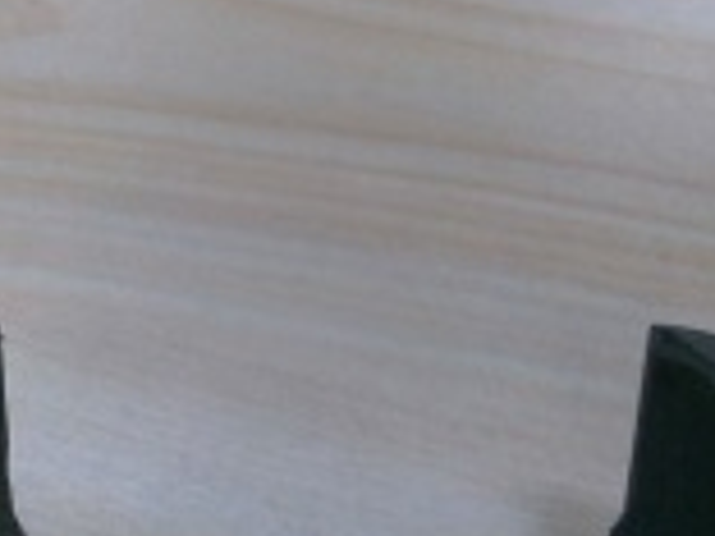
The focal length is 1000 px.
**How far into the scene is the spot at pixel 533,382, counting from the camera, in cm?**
about 13.2 cm

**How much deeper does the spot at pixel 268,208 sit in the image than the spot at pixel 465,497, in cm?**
about 2.1 cm

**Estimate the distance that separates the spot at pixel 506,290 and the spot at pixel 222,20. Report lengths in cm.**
about 6.5 cm

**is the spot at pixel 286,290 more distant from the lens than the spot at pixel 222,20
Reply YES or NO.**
NO

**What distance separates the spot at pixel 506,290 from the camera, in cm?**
about 13.8 cm

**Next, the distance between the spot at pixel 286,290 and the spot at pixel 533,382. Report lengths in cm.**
about 3.5 cm

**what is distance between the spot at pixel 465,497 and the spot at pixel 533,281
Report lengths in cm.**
about 3.3 cm

